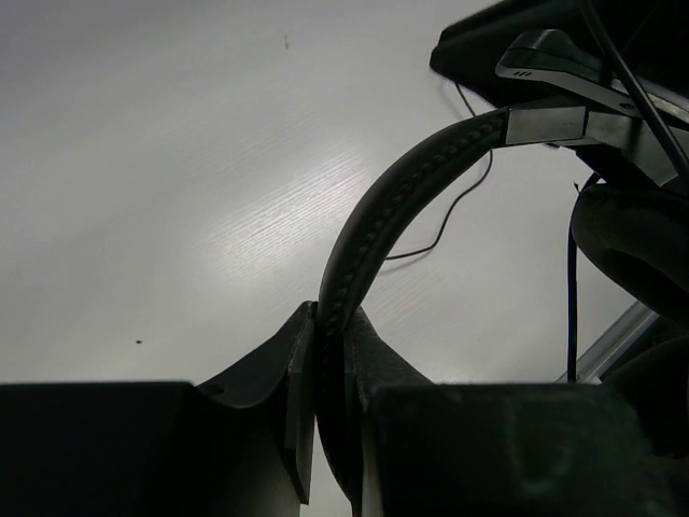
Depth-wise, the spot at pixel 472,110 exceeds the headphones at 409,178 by 16.7 inches.
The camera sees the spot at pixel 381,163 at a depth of 19.5 inches.
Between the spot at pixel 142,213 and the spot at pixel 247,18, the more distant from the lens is the spot at pixel 247,18.
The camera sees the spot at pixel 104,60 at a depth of 17.8 inches.
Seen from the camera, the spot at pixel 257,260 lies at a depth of 17.2 inches.
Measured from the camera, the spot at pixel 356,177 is 19.0 inches away.
